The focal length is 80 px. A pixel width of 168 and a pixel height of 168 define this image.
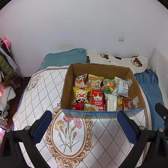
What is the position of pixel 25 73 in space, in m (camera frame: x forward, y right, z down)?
(1.580, -1.444, -0.269)

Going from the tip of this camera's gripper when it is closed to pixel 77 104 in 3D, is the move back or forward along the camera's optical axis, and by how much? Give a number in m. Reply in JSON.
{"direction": "forward", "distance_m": 0.176}

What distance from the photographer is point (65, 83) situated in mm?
322

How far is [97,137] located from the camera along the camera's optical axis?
27.5 centimetres

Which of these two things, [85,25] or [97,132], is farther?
[85,25]

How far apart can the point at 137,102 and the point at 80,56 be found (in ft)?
3.19

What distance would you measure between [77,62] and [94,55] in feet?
0.90

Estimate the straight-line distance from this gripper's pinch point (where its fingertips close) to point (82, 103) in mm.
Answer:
198

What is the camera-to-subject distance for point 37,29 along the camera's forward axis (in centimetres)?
83.6

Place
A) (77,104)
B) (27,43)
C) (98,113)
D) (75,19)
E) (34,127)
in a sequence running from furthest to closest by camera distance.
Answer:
(27,43)
(75,19)
(77,104)
(98,113)
(34,127)

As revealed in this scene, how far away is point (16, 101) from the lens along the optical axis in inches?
48.17

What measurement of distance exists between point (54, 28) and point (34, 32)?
1.191 feet

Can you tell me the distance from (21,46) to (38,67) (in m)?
0.60

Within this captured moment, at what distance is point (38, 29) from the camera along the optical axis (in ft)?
2.78

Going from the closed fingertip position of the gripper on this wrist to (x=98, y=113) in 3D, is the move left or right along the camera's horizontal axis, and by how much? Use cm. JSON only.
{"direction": "right", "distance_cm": 4.7}

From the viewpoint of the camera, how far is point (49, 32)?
0.92 meters

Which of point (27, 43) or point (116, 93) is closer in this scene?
point (116, 93)

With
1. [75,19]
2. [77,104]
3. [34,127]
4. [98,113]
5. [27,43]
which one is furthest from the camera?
[27,43]

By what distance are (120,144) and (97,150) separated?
0.10 m

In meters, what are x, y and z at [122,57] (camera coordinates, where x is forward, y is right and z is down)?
(1.146, 0.623, -0.430)

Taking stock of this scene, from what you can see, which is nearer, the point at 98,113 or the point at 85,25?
the point at 98,113

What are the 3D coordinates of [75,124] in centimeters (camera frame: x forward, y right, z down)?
(31.1, -3.8, 17.7)

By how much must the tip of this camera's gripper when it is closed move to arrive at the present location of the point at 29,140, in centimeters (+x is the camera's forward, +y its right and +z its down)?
(-8.5, -4.7, 0.9)

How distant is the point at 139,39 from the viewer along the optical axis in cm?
83.5

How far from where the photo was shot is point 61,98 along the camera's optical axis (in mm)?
264

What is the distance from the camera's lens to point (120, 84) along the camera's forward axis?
1.081 ft

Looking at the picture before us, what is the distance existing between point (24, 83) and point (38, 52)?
3.015ft
